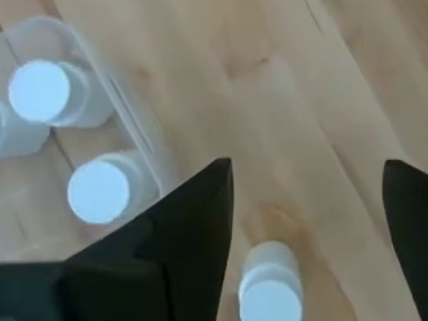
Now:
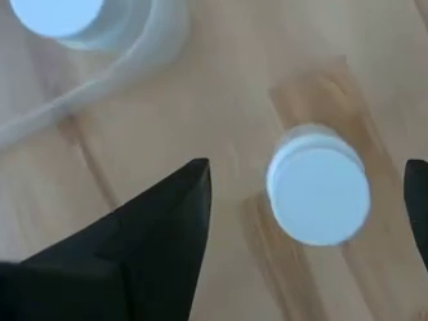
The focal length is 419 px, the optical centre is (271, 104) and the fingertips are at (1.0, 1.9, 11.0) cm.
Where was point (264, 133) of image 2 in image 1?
[236, 250]
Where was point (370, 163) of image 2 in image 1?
[312, 266]
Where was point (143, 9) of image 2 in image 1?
[149, 184]
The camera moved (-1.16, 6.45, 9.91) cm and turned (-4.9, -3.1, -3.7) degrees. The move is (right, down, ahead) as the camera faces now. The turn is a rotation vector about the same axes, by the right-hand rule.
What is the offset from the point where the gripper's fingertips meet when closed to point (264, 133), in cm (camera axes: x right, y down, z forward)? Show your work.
In image 1: (236, 250)
Lens distortion: small
Corrected for the turn = (236, 250) rotated by (4.9, 3.1, 3.7) degrees = (251, 209)
Parallax in y = 209 - 133 = 76 px
Pixels from centre = 209 - 104 = 105 px
Depth = (focal length * move down - pixels from centre * move ahead) / parallax = (419 * 6.45 - 105 * 9.91) / 76 = (2702.55 - 1040.55) / 76 = 1662 / 76 = 21.9 cm
Right of the camera = (x - centre x) * depth / focal length = (264 - 271) * 21.9 / 419 = -0.4 cm
Down from the camera = (y - centre y) * depth / focal length = (133 - 104) * 21.9 / 419 = 1.5 cm
From the fingertips = (right, down, depth) - fingertips = (-0.4, 1.5, 21.9) - (1.0, 1.9, 11.0) = (-1.4, -0.4, 10.9) cm
Would closing now pinch that exact spot? no
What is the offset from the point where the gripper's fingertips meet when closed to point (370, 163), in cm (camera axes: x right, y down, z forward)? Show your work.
In image 1: (312, 266)
Lens distortion: small
Corrected for the turn = (312, 266) rotated by (4.9, 3.1, 3.7) degrees = (324, 230)
Parallax in y = 230 - 163 = 67 px
Pixels from centre = 230 - 104 = 126 px
Depth = (focal length * move down - pixels from centre * move ahead) / parallax = (419 * 6.45 - 126 * 9.91) / 67 = (2702.55 - 1248.66) / 67 = 1453.89 / 67 = 21.7 cm
Right of the camera = (x - centre x) * depth / focal length = (370 - 271) * 21.7 / 419 = 5.1 cm
Down from the camera = (y - centre y) * depth / focal length = (163 - 104) * 21.7 / 419 = 3.1 cm
From the fingertips = (right, down, depth) - fingertips = (5.1, 3.1, 21.7) - (1.0, 1.9, 11.0) = (4.1, 1.2, 10.7) cm
Would closing now pinch that exact spot? no
